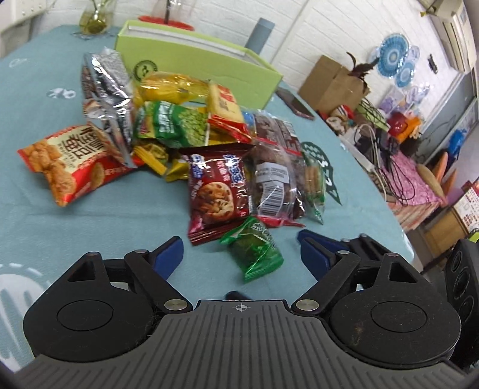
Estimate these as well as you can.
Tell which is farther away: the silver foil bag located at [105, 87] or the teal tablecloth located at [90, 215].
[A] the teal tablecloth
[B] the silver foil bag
[A] the teal tablecloth
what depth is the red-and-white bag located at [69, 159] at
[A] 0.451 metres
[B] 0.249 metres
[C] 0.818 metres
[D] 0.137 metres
[D] 0.137 metres
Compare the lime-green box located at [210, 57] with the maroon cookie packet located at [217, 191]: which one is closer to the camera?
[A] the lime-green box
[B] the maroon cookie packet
[B] the maroon cookie packet
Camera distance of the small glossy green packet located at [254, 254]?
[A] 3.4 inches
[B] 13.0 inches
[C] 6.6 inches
[C] 6.6 inches
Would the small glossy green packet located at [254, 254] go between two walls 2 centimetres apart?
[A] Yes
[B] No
[B] No
